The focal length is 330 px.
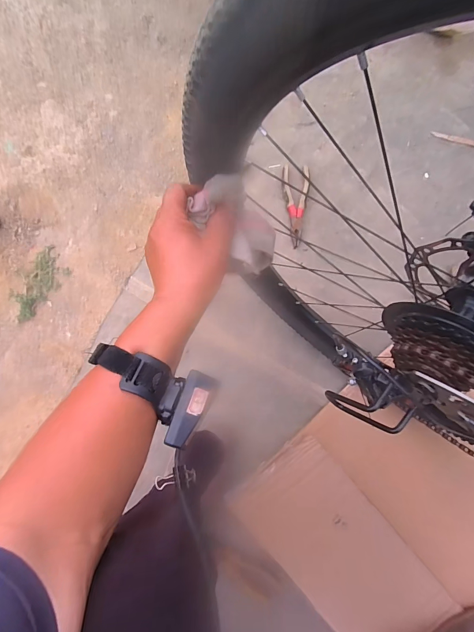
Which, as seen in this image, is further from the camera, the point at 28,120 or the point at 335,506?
the point at 28,120

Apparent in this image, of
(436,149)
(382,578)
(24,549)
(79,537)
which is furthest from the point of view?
(436,149)

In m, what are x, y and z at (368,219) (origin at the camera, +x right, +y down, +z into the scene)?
(0.269, -0.196, 0.674)

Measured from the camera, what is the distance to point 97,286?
26.61 inches

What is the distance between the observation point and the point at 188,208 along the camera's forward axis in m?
0.335

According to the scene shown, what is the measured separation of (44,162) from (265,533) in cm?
86.5

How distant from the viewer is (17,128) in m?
0.718

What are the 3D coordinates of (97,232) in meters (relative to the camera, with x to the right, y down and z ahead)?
(-0.288, -0.171, 0.691)

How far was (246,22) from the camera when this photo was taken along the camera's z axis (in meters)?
0.172

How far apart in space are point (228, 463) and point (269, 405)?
0.437ft

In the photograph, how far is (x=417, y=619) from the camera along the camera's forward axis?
1.818 ft

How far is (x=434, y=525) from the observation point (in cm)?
62.6

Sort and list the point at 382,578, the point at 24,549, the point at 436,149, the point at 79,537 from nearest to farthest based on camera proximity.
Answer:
the point at 24,549, the point at 79,537, the point at 382,578, the point at 436,149

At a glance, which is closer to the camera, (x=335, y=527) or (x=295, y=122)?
(x=335, y=527)

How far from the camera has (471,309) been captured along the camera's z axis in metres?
0.320

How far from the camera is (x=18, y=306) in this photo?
663 millimetres

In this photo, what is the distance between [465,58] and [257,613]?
1157mm

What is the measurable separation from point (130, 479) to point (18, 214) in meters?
0.670

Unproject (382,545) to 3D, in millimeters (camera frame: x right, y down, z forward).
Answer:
(263, 415, 580)

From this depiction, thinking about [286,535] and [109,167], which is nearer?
[286,535]

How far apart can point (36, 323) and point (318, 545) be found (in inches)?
27.17

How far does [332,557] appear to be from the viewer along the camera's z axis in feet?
1.943

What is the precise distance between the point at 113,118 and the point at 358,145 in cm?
52.1
